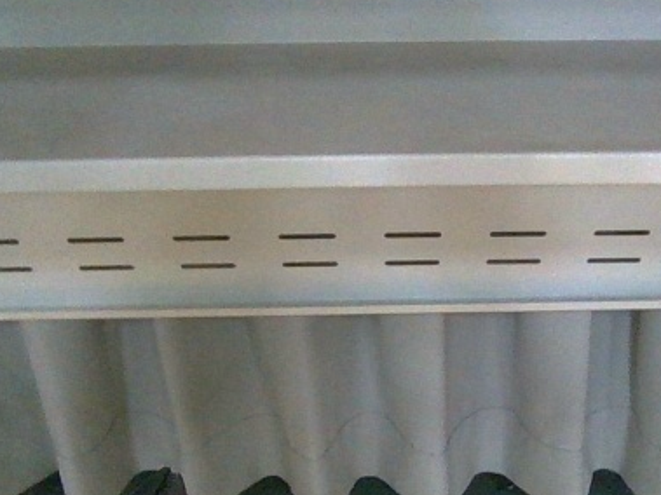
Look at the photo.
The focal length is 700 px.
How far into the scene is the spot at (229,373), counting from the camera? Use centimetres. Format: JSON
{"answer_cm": 75.5}
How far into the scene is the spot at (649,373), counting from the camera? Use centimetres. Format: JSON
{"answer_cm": 69.2}
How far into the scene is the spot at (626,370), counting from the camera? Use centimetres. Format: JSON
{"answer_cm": 72.3}
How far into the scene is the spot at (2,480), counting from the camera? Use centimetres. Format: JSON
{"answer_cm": 77.5}
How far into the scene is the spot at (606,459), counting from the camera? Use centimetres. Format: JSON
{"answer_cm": 73.5}
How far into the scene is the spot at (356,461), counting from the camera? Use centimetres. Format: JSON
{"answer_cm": 76.1}
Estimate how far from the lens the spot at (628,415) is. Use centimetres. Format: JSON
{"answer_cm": 74.0}
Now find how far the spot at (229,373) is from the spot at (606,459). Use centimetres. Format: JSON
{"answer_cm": 42.8}
